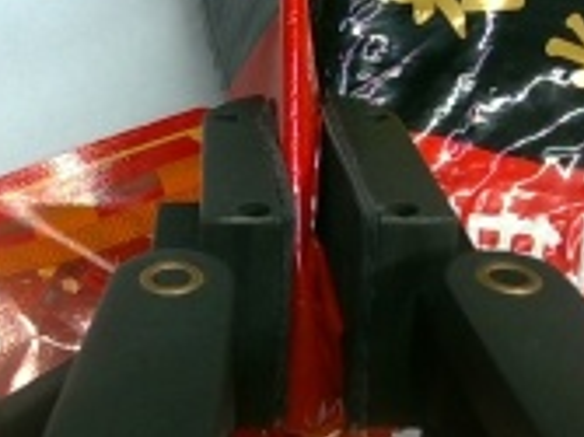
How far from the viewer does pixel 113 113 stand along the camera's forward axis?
0.403ft

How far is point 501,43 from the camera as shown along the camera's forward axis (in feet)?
0.397

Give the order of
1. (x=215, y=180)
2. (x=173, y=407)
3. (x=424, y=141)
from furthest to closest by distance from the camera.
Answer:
(x=424, y=141), (x=215, y=180), (x=173, y=407)

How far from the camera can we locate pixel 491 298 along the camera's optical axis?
0.071m

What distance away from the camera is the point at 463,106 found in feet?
0.386

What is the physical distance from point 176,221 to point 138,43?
5.2 cm

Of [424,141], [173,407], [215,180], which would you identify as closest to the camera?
[173,407]

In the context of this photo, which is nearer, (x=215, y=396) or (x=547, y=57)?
(x=215, y=396)

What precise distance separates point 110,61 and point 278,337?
0.066m

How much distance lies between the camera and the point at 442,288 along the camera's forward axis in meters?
0.074

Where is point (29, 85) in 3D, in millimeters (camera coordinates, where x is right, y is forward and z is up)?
(-43, 120, 22)

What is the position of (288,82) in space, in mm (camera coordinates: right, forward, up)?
(-1, 92, 16)

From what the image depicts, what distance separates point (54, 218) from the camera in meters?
0.103

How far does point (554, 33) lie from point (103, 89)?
7.3cm

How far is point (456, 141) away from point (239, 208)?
0.048 m

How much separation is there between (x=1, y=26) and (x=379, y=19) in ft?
0.202

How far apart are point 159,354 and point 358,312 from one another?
0.083 ft

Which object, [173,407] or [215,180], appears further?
[215,180]

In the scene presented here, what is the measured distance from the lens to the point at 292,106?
9.1cm

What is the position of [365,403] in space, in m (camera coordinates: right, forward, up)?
(0.008, 0.083, -0.020)

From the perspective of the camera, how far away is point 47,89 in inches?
4.75

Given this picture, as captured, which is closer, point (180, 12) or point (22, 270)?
point (22, 270)

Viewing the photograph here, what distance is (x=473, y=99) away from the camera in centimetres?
11.8
